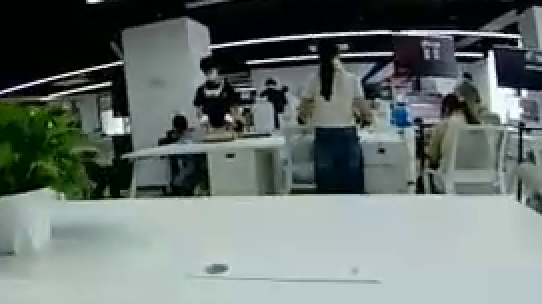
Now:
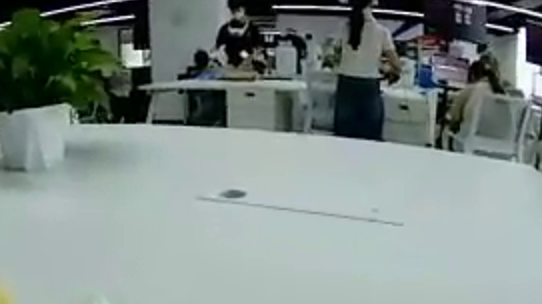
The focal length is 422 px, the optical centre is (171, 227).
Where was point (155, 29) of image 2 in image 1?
[132, 94]
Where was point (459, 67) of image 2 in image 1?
[432, 102]
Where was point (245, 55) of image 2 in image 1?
[222, 115]
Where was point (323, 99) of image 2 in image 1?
[302, 151]
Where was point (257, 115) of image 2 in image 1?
[238, 175]
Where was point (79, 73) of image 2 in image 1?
[59, 157]
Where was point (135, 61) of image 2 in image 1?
[115, 128]
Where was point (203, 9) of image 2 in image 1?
[177, 71]
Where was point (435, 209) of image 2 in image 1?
[413, 259]
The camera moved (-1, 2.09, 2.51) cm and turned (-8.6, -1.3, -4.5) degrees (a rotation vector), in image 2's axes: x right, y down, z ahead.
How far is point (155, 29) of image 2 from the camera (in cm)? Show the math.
In image 1: (132, 94)
Lens distortion: too large to triangulate
Depth ≈ 543.8 cm
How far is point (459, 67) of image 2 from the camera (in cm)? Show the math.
In image 1: (432, 102)
Lens distortion: too large to triangulate
Depth ≈ 252.5 cm
